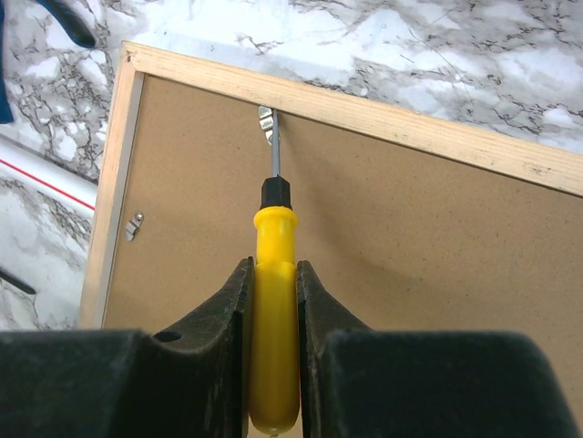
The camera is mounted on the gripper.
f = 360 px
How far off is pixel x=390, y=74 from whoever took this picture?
About 21.7 centimetres.
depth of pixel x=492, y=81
It's about 19.9 centimetres away.
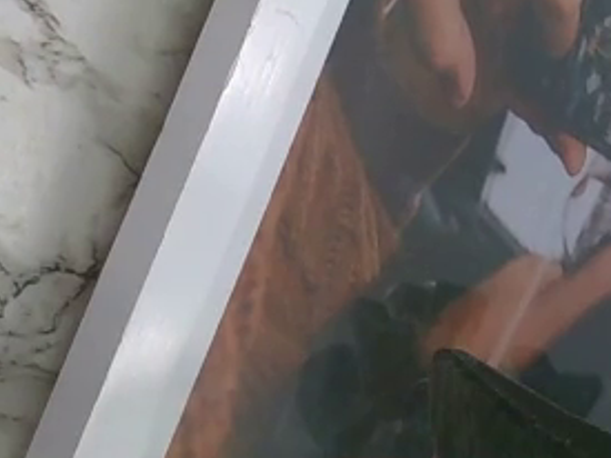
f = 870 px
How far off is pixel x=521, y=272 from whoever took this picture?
About 31.9 centimetres.
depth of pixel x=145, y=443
It's about 21.5 centimetres away.
